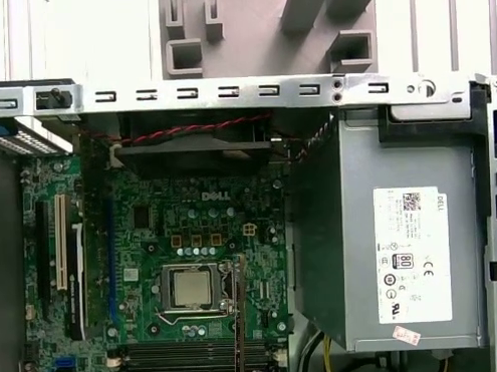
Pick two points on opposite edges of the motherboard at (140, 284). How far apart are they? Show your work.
True size ≈ 24.2 cm
Edge pixels: (26, 286), (287, 283)
Apparent size = √((287 − 26)² + (286 − 283)²) = 261 px
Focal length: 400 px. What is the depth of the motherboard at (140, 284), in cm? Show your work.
Depth = focal length × true size / apparent size = 400 × 24.2 / 261 = 37.1 cm
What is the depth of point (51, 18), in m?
0.382
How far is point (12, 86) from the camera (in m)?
0.216
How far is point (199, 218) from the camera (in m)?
0.368
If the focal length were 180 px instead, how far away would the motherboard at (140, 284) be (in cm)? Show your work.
Depth = focal length × true size / apparent size = 180 × 24.2 / 261 = 16.7 cm
